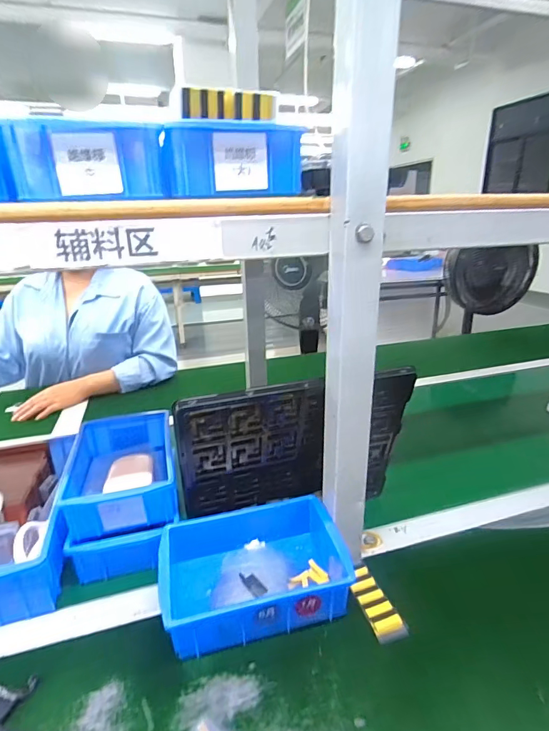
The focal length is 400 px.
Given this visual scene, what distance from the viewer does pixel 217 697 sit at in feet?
1.228

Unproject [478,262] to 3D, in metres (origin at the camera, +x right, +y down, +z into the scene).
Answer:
(0.662, -0.336, 1.312)

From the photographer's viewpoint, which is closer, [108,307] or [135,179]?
[135,179]

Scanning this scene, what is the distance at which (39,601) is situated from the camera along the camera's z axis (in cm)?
45.5

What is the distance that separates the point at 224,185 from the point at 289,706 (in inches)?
18.84

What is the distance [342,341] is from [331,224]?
0.116 m

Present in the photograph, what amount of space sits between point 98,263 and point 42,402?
2.348 ft

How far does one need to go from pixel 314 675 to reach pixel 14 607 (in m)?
0.331

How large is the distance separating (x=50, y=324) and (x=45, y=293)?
0.303 ft

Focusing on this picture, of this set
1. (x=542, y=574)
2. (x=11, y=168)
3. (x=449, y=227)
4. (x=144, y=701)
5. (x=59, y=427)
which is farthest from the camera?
(x=449, y=227)

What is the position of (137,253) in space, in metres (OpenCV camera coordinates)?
(-0.123, -0.100, 0.363)

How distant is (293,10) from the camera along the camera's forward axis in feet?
2.141

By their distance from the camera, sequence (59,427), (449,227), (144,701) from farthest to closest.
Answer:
(449,227) > (59,427) > (144,701)

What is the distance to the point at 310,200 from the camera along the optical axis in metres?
0.395

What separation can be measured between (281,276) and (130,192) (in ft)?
3.009

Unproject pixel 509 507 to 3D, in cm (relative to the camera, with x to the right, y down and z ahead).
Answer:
(37.6, 22.7, 64.8)

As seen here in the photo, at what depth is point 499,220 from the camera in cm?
134.8

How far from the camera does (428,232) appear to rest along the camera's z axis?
1.763m

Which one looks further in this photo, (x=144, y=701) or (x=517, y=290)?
(x=517, y=290)

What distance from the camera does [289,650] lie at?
0.414 m

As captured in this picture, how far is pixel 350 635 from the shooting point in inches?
16.63

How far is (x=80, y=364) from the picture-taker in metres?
1.044

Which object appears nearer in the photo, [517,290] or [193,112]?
[193,112]
